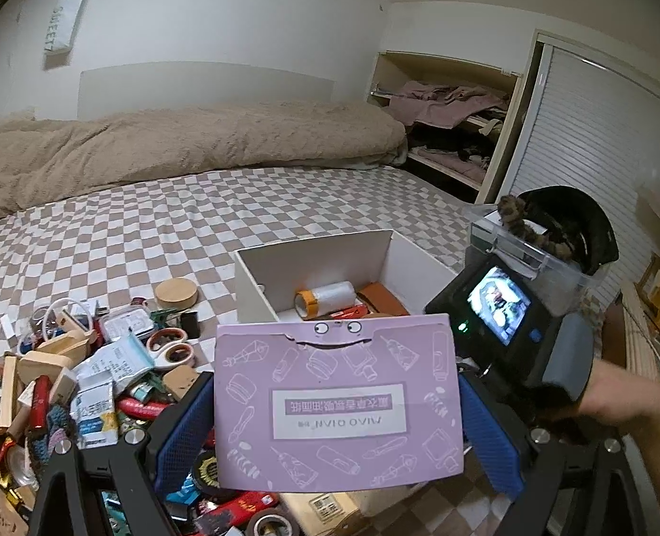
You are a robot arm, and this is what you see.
Which one is farther, camera-wise: the brown tape roll at pixel (273, 531) or the spot at (198, 225)? -> The spot at (198, 225).
If I'm looking through this camera, how far away is the purple carton at pixel (337, 403)? Roughly is fine. -> 4 inches.
camera to the beige duvet at pixel (171, 144) distance pls
Roughly is fine. -> 30 inches.
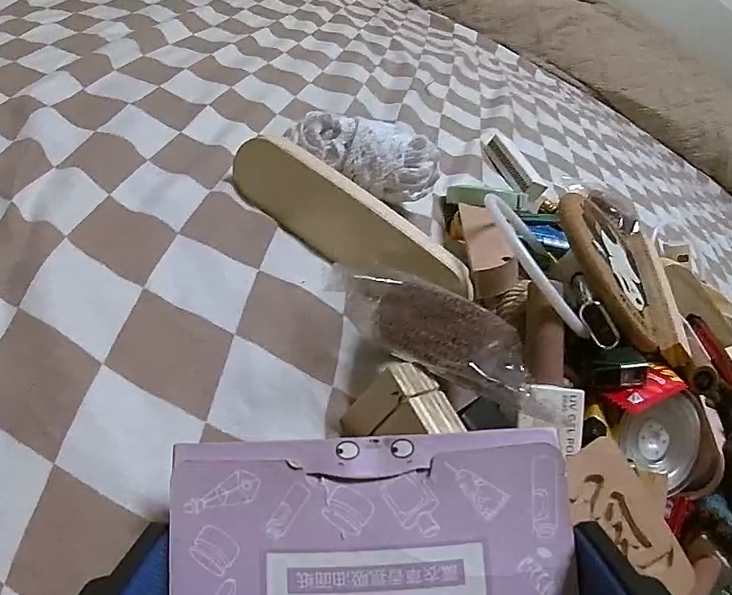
Which one is farther, camera-wise: the spot at (404, 397) or the spot at (26, 100)? -> The spot at (26, 100).
If I'm looking through this camera, how far away is the spot at (84, 519)? Roughly is fine. -> 4 inches.
camera to the spot at (326, 412) distance pls
Roughly is fine. -> 6 inches.
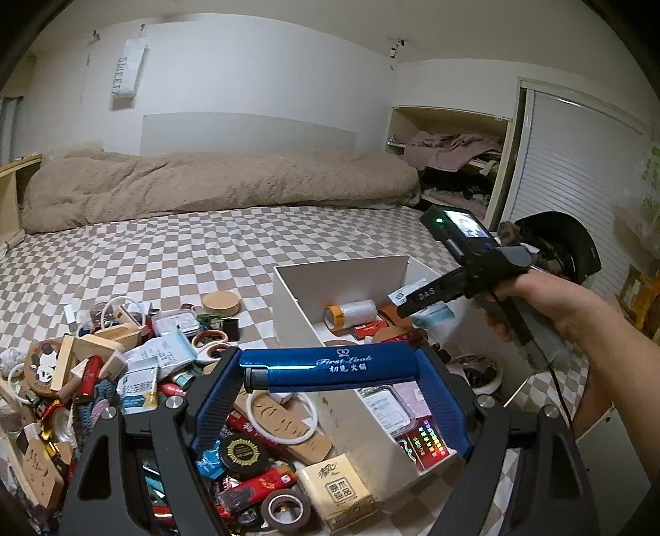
Which one is farther, camera-wise: the bed at pixel (206, 243) or the glossy blue metal bar at pixel (326, 367)? -> The bed.
If I'm looking through this camera, how far away is the spot at (388, 393)? Roughly is fine. -> 10 inches.
camera to the spot at (271, 94) distance pls
Roughly is fine. -> 39 inches.
